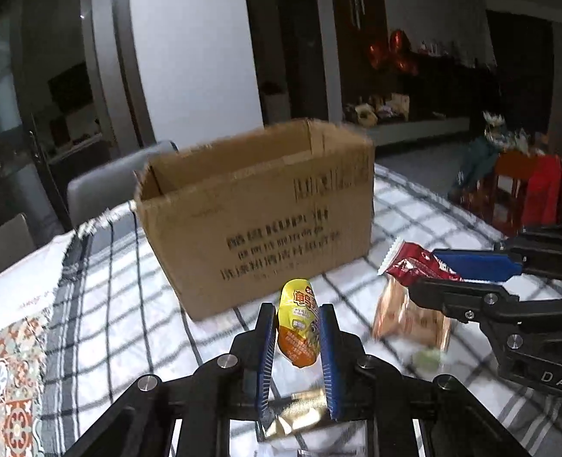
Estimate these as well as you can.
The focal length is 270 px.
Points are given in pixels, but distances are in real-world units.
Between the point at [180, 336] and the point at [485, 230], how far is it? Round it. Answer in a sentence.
Taking depth into account, the point at [485, 230] and the point at [180, 336] are 46 cm apart.
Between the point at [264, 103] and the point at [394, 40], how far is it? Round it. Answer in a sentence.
Taking depth into account, the point at [394, 40] and the point at [264, 103] are 184 cm apart.
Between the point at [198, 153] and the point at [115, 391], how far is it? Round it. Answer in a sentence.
Taking depth into account, the point at [115, 391] and the point at [198, 153] are 30 cm apart.
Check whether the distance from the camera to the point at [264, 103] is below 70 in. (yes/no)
No.
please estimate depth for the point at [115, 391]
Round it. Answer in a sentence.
The point at [115, 391] has a depth from the camera of 21 cm.
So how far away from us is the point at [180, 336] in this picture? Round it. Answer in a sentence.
Looking through the camera, the point at [180, 336] is about 26 cm away.
